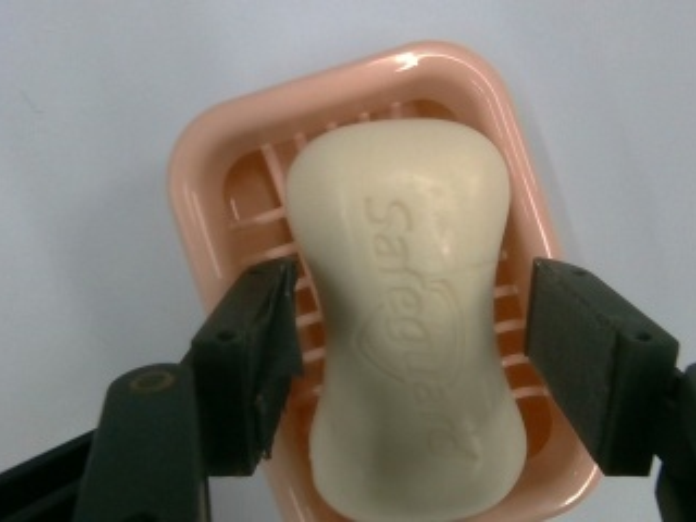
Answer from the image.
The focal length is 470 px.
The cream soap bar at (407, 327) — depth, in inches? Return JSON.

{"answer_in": 3}

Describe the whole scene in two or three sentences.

A cream bar of soap embossed with the word Safeguard sits in a pink dish with a slatted base. The dish rests on a plain, pale surface. Two dark gripper jaws reach in from the left and right, one on either side of the soap.

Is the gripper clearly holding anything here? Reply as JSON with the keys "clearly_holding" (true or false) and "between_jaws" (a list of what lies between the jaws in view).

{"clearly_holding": false, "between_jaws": ["bar of soap", "soap dish"]}

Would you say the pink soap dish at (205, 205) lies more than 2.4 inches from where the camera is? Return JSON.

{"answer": true}

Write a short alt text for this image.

Robot gripper over soap in a pink dish

